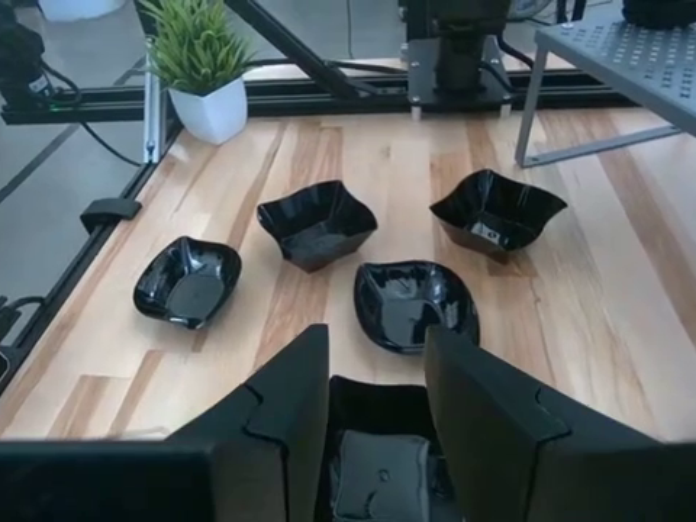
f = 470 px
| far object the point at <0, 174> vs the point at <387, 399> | the point at <0, 174> |
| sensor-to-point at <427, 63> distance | 607 mm |
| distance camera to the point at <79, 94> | 666 mm |
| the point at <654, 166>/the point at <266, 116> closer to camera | the point at <654, 166> |
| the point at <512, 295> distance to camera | 372 mm |
